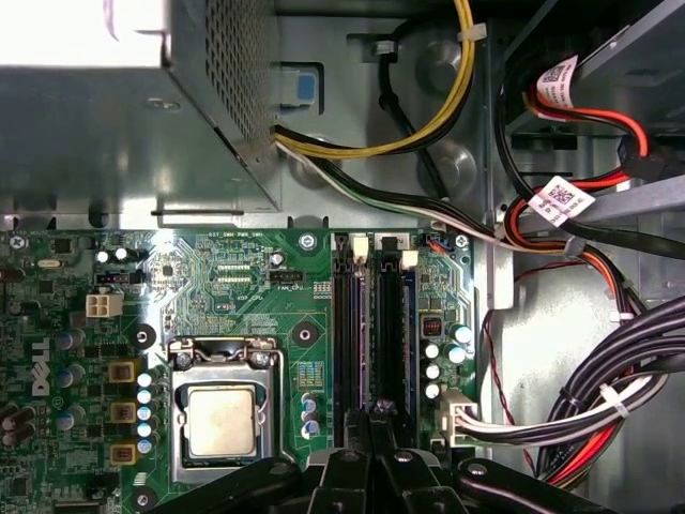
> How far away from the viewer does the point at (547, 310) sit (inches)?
~8.7 inches.
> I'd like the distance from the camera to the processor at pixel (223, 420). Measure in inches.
~7.5 inches.
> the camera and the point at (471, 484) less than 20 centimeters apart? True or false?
True.
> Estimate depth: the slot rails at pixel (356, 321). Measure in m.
~0.195 meters.
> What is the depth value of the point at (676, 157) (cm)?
~12.7 centimeters.
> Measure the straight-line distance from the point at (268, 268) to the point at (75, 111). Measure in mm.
~130 millimeters.
